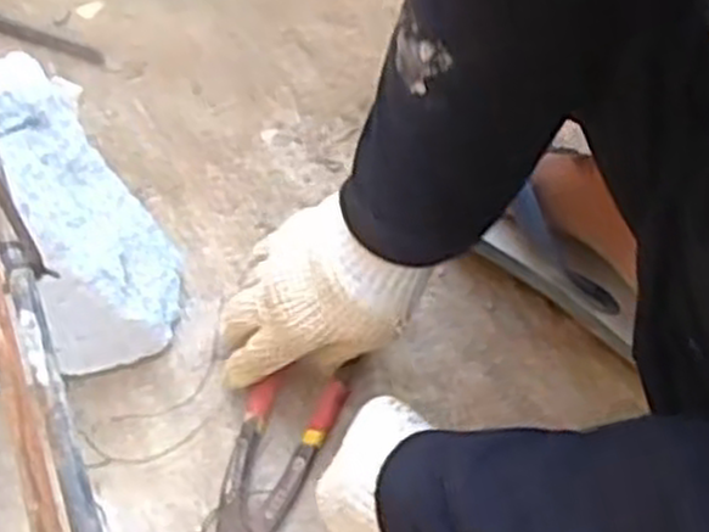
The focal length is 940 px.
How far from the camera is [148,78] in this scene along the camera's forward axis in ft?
2.521

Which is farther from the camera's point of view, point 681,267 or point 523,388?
point 523,388

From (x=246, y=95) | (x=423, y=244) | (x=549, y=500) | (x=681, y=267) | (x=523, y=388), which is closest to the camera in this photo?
(x=549, y=500)

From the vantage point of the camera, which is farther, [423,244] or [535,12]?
[423,244]

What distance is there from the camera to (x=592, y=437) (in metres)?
0.336

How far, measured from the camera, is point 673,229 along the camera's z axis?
1.251ft

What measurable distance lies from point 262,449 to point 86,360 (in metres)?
0.125

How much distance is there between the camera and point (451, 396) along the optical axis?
0.579m

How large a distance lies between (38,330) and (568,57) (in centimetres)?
24.7

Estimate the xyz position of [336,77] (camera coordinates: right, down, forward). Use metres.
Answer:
(-0.013, -0.151, 0.753)

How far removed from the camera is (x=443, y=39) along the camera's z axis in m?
0.386

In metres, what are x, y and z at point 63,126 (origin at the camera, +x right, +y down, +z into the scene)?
(-0.156, -0.076, 0.526)

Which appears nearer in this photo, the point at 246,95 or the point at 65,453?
the point at 65,453

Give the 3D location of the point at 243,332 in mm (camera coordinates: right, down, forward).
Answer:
(-63, 39, 557)

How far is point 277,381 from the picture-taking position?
57.8 centimetres

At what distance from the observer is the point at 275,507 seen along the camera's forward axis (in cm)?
54.5

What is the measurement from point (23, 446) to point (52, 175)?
25.9 centimetres

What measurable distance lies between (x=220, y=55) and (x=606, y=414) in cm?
42.8

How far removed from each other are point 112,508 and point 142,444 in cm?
3.9

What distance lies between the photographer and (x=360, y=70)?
75.2cm

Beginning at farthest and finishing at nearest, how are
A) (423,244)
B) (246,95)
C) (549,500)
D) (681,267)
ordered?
(246,95) → (423,244) → (681,267) → (549,500)

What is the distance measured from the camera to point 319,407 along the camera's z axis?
0.572 meters

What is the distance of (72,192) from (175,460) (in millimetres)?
169
